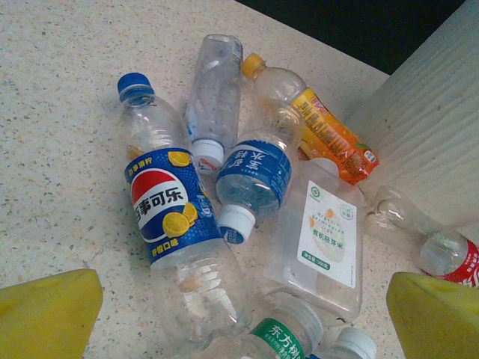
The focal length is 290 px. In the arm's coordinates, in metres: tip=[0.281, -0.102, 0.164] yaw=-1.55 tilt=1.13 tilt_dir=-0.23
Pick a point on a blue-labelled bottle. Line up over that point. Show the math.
Blue-labelled bottle: pixel (200, 292)
Spot straight below the gripper: (144, 334)
Gap right in the picture ≈ 0.022 m
Gap up in the picture ≈ 0.023 m
Picture right, in the arm's axes = (cos(yaw), sin(yaw)) = (cos(-1.55), sin(-1.55)) = (0.021, -1.000)
Picture up, in the arm's axes = (-sin(yaw), cos(yaw)) = (1.000, 0.021)
Move = gap right × picture right + gap up × picture up = 0.022 × (0.021, -1.000) + 0.023 × (1.000, 0.021) = (0.023, -0.022) m
Goal = tip + move = (0.281, -0.102) + (0.023, -0.022) = (0.304, -0.124) m
Length of the move = √(0.023² + (-0.022)²) = 0.032 m
Lined up before moving (within 0.02 m)? 0.032 ≥ 0.02, so no
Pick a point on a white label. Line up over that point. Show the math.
White label: pixel (326, 248)
Spot straight below the gripper: (144, 334)
Gap right in the picture ≈ 0.131 m
Gap up in the picture ≈ 0.069 m
Picture right, in the arm's axes = (cos(yaw), sin(yaw)) = (cos(-1.55), sin(-1.55)) = (0.021, -1.000)
Picture up, in the arm's axes = (-sin(yaw), cos(yaw)) = (1.000, 0.021)
Move = gap right × picture right + gap up × picture up = 0.131 × (0.021, -1.000) + 0.069 × (1.000, 0.021) = (0.072, -0.130) m
Goal = tip + move = (0.281, -0.102) + (0.072, -0.130) = (0.353, -0.232) m
Length of the move = √(0.072² + (-0.130)²) = 0.149 m
Lined up before moving (within 0.02 m)? 0.149 ≥ 0.02, so no
